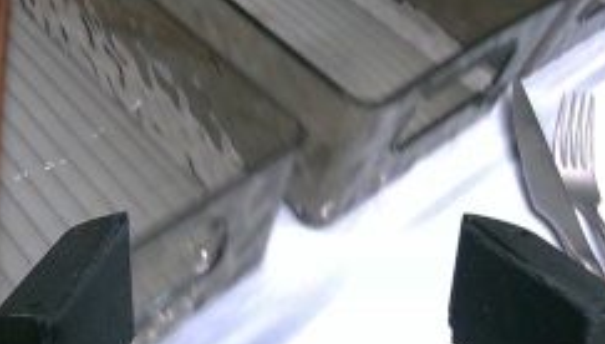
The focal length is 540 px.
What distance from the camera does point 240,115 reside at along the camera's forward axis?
0.198 metres

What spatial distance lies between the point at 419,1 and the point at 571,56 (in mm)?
114

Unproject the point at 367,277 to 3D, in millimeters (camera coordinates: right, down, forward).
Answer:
(28, 46, 236)

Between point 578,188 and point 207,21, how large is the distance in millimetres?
207

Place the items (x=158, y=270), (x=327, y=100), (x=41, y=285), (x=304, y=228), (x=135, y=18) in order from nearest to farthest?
1. (x=41, y=285)
2. (x=158, y=270)
3. (x=327, y=100)
4. (x=135, y=18)
5. (x=304, y=228)

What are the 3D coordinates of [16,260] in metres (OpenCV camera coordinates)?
(-0.115, 0.035, 0.203)

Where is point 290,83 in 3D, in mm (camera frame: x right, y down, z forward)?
(-5, -33, 206)

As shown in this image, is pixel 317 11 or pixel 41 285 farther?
pixel 317 11

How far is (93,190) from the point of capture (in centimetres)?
23.1

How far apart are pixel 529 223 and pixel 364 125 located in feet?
0.418

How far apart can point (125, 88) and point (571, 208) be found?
22.6cm

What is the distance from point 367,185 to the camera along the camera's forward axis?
250mm

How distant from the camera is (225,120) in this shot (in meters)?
0.207

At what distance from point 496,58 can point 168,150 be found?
0.512 feet

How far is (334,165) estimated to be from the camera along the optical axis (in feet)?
0.702

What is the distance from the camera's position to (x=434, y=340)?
225mm

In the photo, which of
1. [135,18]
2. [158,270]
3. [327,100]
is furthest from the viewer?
[135,18]

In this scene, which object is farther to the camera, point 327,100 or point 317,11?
point 317,11

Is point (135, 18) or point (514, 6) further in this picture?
point (514, 6)

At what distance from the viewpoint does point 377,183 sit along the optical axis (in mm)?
259

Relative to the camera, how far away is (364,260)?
242 mm

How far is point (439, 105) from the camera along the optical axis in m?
0.267

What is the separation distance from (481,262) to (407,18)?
283 mm
